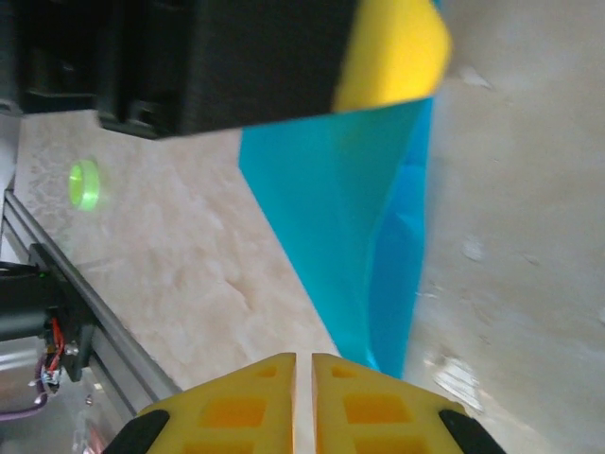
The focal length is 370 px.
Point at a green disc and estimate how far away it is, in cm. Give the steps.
Pixel: (84, 183)
Opposite edges: (84, 160), (84, 210)
Span in the image = 210 - 160 = 50 px
True span: about 4.5 cm
Depth = focal length * true span / span in the image = 370 * 4.5 / 50 = 33.3 cm
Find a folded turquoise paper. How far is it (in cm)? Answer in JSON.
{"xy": [350, 218], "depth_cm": 14.5}
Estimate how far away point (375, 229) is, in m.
0.137
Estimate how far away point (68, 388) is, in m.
0.368
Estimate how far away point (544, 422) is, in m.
0.104
